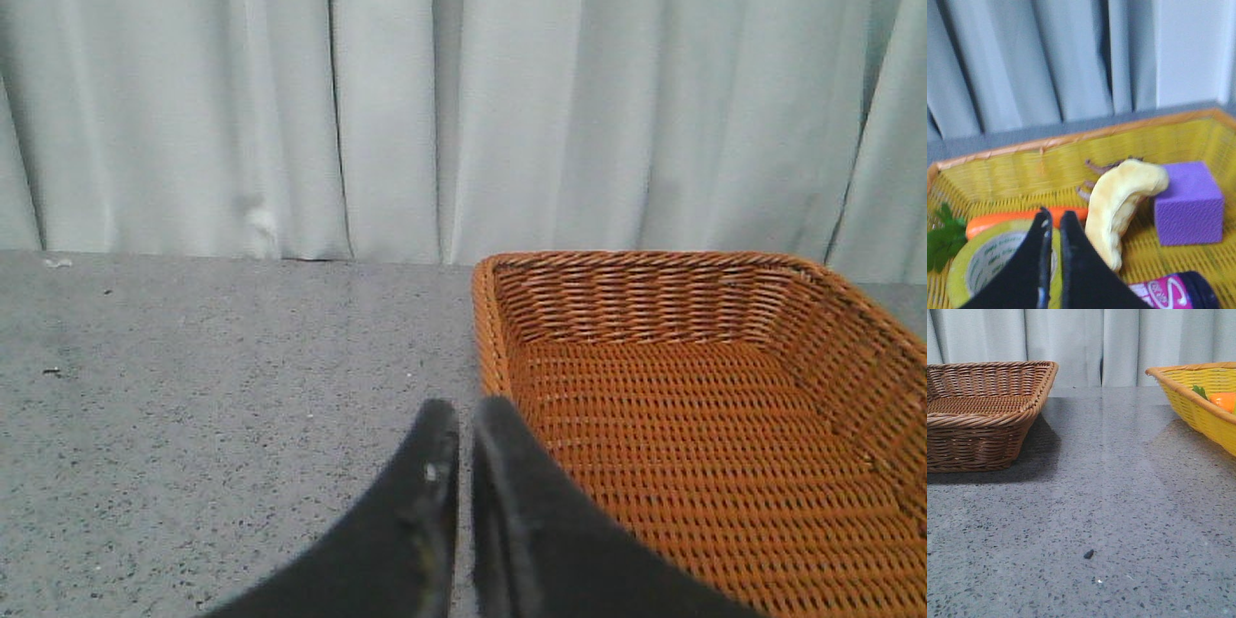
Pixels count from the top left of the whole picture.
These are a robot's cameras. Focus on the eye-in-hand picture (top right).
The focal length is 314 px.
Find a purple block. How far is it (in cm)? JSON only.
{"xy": [1188, 203], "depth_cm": 29.4}
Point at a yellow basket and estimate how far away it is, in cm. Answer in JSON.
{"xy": [1005, 173], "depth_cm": 42.3}
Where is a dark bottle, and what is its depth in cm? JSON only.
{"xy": [1168, 293], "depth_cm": 23.5}
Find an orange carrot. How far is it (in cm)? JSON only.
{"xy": [980, 224], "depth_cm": 34.3}
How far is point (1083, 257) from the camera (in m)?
0.081
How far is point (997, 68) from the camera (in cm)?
55.3
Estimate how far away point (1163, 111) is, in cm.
59.3
